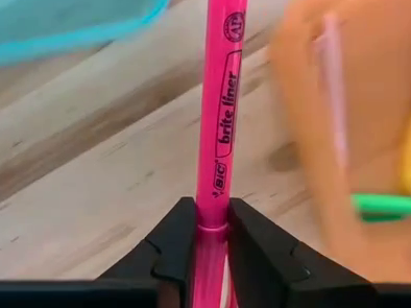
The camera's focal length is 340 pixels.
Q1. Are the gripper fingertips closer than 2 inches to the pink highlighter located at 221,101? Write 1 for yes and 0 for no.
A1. 1

